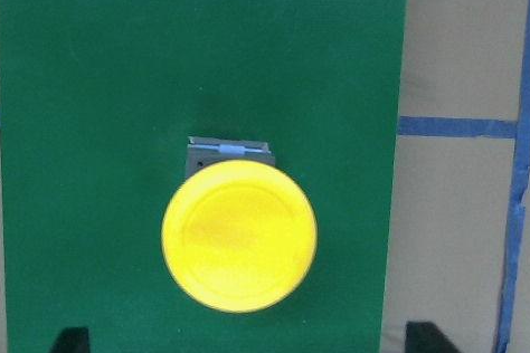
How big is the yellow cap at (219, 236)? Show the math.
Real span ≈ 4.7 cm
Edge pixels: (161, 236), (316, 236)
Span in pixels = 316 - 161 = 155 px
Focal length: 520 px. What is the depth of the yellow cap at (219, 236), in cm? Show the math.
Depth = focal length × real span / span in pixels = 520 × 4.7 / 155 = 15.8 cm
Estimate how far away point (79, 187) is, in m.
0.194
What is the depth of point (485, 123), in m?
0.273
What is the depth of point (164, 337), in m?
0.204
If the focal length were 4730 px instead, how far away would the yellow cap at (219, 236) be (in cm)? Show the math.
Depth = focal length × real span / span in pixels = 4730 × 4.7 / 155 = 143.4 cm
